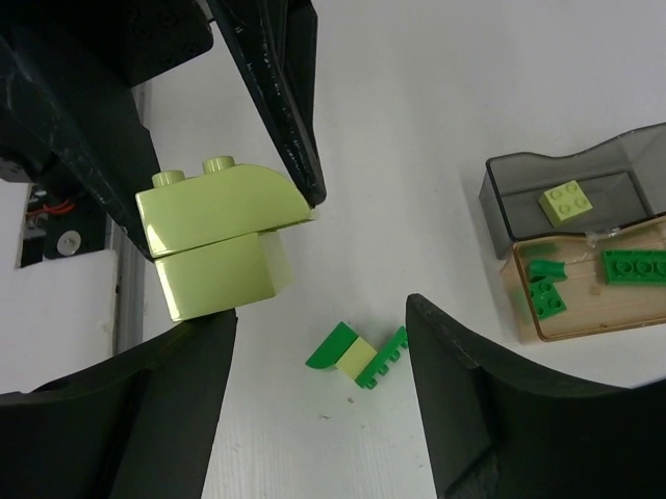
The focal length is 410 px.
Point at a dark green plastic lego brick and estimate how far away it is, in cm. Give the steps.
Position in the image: (625, 265)
Edges: (633, 251), (633, 284)
Apparent size = 284 - 251 = 33 px
Real size: about 3.0 cm
Depth = focal length * real size / apparent size = 410 * 3.0 / 33 = 37.3 cm
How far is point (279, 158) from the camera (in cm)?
46.7
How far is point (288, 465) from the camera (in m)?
0.362
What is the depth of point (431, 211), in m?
0.418
